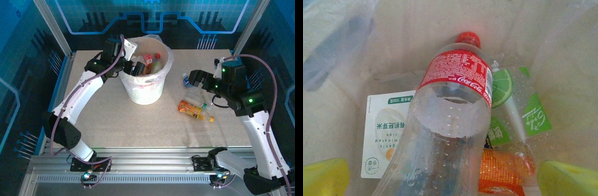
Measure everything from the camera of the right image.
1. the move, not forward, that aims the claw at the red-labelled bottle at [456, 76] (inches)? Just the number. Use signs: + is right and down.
0.4, -0.8
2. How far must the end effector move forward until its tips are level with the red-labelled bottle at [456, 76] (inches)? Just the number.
2.7
